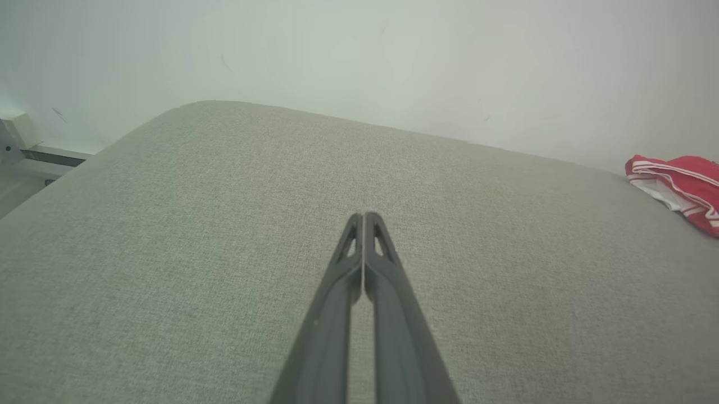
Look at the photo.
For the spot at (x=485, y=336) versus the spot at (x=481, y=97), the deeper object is the spot at (x=481, y=97).
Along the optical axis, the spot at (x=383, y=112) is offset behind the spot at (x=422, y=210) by 332 millimeters.
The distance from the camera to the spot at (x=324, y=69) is 571 millimeters.
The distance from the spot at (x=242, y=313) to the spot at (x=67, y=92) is 845 millimeters.
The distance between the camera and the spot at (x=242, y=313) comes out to 188 millimeters.
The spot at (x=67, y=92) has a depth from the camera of 620 millimeters.
